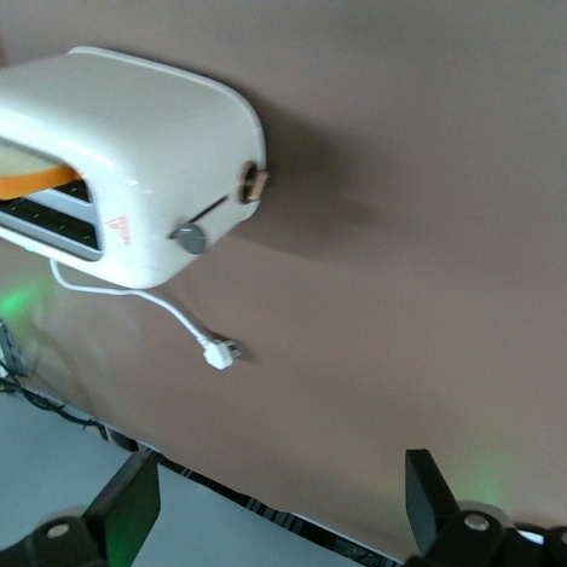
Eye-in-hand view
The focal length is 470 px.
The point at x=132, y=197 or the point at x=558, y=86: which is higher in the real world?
The point at x=132, y=197
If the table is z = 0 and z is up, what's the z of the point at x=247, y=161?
4 centimeters
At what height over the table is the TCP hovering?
29 centimeters
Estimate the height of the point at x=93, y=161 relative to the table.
16 centimeters
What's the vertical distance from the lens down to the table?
38 centimeters
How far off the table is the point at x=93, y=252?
16 centimeters
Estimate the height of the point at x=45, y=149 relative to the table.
16 centimeters
